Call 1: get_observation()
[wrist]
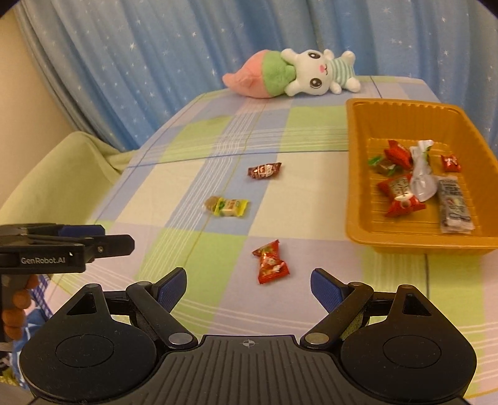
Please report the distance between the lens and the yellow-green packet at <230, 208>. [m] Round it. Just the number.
0.32
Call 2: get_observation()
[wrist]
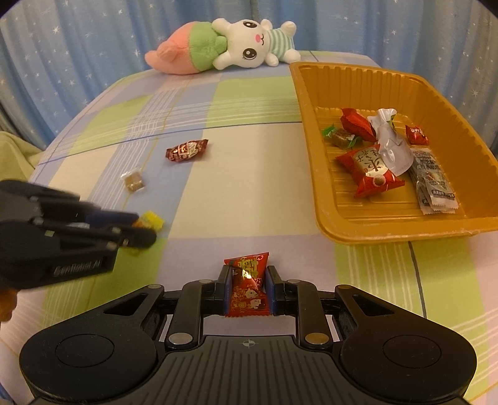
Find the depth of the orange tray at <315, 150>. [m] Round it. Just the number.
0.15
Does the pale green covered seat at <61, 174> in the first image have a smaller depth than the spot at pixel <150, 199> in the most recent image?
No
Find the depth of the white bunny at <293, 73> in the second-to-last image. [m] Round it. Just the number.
0.49
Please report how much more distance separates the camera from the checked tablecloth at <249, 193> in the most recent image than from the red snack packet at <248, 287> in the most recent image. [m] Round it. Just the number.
0.09
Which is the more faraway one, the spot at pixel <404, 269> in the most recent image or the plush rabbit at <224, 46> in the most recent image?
plush rabbit at <224, 46> in the most recent image
